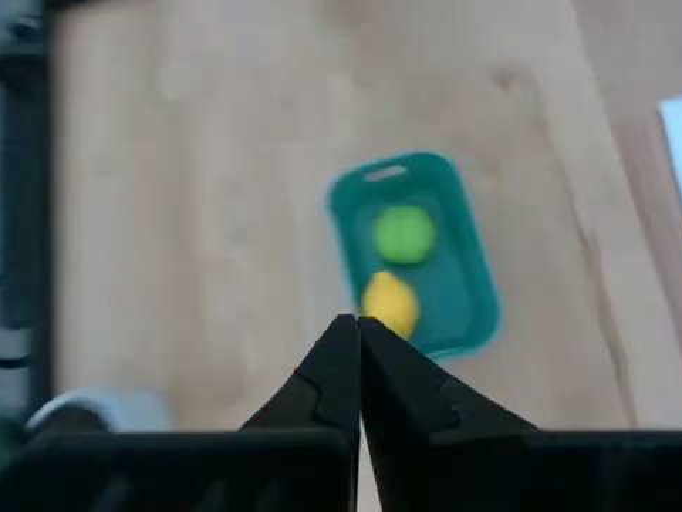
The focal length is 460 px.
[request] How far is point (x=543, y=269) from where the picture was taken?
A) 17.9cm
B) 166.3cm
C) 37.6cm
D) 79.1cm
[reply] C)
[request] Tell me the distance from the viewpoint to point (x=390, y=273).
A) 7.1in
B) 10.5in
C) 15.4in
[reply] C)
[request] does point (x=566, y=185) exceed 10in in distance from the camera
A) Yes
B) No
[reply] A)
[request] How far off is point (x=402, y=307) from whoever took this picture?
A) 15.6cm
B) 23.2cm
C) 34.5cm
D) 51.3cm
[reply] C)
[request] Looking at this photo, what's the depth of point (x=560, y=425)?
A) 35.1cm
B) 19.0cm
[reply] A)
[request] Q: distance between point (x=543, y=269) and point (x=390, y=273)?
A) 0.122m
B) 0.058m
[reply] A)
